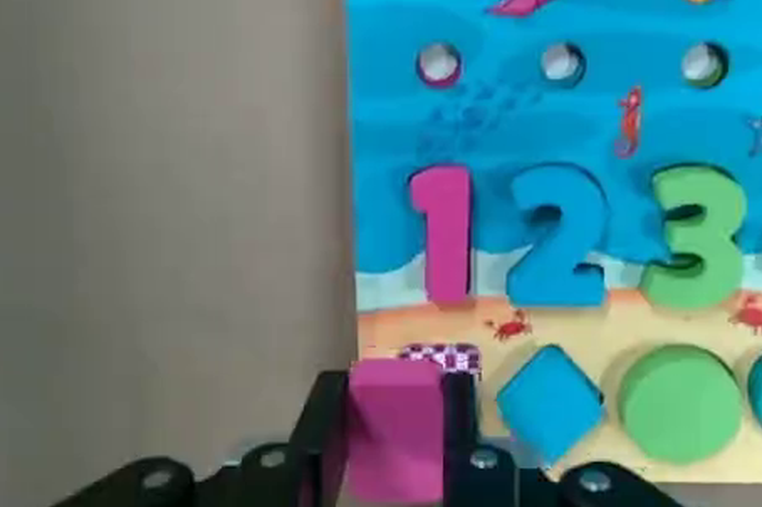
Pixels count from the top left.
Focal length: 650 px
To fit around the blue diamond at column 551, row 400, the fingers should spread 1.1 in.
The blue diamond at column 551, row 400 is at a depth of 7.4 in.
